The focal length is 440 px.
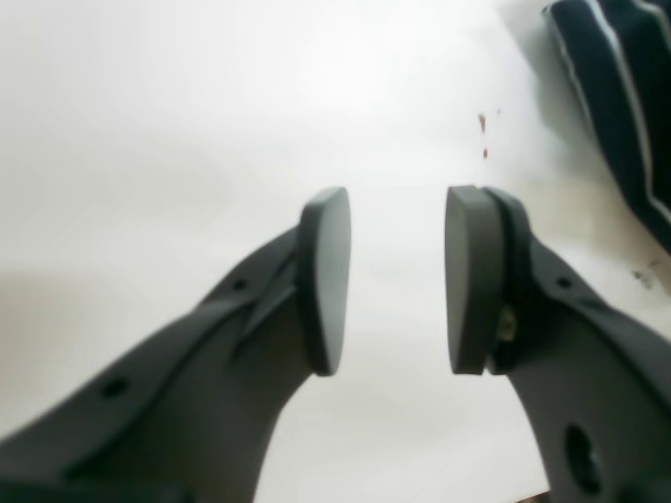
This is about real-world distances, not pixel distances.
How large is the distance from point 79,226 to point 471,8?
0.222m

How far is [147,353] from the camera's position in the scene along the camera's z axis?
0.237 ft

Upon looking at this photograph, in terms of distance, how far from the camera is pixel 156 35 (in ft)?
0.729

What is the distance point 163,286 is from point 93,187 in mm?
55

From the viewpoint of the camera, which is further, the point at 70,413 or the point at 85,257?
the point at 85,257

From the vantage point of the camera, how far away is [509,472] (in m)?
0.218

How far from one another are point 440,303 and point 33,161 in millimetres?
200

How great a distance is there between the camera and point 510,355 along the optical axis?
3.58 inches

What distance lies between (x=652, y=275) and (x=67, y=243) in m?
0.296

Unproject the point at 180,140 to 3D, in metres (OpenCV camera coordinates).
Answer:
(-0.072, -0.053, 0.222)

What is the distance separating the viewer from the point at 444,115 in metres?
0.221

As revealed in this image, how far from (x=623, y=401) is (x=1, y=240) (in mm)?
252

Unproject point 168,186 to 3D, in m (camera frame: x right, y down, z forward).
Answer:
(-0.077, -0.031, 0.223)

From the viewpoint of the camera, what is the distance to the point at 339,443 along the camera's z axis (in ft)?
0.722

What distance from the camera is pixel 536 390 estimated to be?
8.4cm

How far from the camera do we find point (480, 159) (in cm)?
22.0

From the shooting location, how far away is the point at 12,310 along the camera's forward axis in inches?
8.75

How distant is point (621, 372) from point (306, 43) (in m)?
0.211

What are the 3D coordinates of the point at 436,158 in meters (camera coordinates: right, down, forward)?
(0.053, -0.048, 0.221)

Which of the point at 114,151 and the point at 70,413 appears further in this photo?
the point at 114,151

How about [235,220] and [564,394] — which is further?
[235,220]
